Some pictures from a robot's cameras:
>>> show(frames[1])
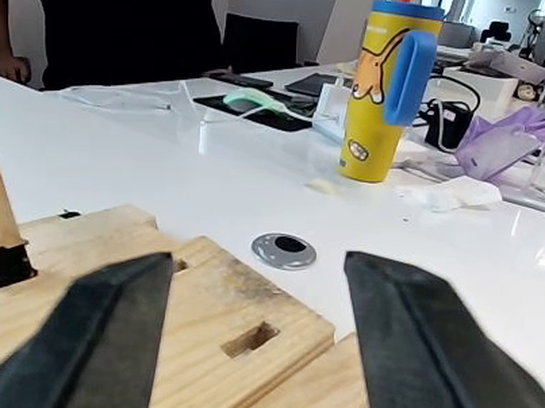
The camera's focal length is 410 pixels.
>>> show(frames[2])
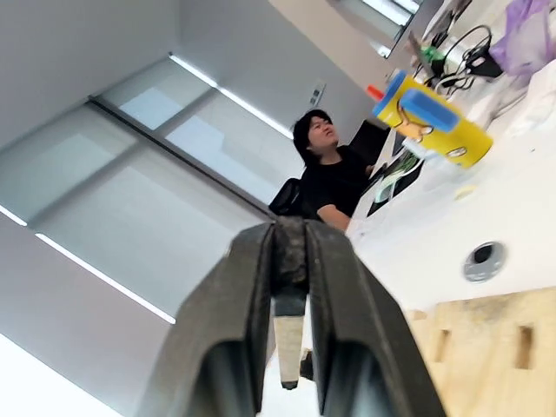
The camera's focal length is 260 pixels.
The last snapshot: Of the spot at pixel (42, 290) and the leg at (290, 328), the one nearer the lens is the leg at (290, 328).
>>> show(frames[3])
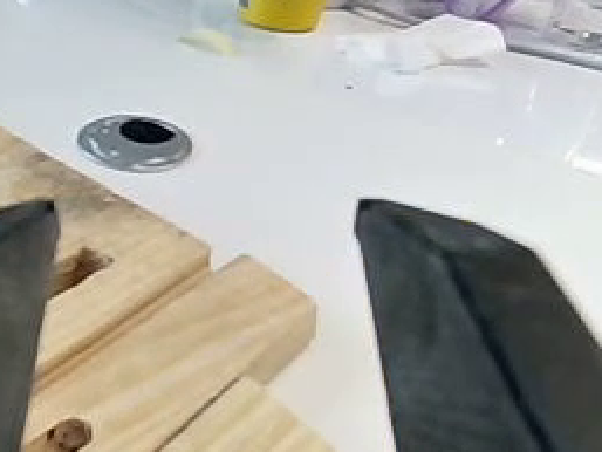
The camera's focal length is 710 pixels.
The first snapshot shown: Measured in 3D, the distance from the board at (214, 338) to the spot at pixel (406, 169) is 49cm.
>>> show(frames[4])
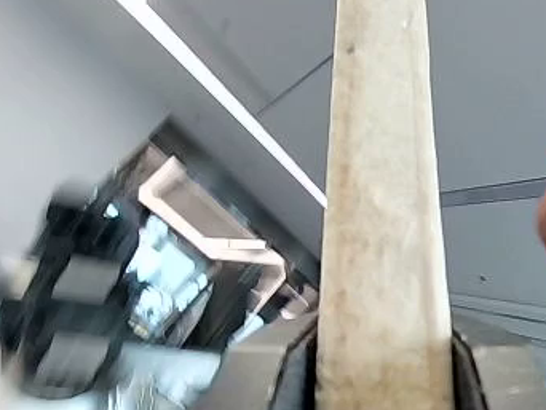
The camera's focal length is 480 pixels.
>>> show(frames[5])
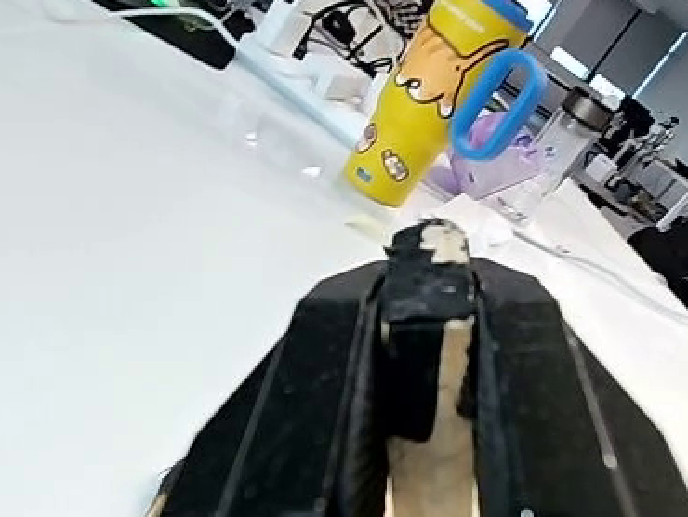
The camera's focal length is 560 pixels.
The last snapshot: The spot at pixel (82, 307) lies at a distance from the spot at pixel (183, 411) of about 6cm.
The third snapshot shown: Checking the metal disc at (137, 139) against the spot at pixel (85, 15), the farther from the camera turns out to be the spot at pixel (85, 15).
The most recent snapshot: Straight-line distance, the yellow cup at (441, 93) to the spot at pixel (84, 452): 37cm.
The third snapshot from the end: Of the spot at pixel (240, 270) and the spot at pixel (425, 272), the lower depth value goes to the spot at pixel (425, 272).
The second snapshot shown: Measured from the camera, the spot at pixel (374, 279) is 7cm away.
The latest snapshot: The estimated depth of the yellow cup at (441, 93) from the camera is 46cm.
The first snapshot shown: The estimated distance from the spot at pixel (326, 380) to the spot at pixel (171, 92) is 77cm.
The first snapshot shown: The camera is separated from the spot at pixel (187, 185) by 46cm.
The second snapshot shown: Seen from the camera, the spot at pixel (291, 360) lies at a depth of 13cm.
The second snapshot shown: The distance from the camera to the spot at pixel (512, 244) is 30cm.
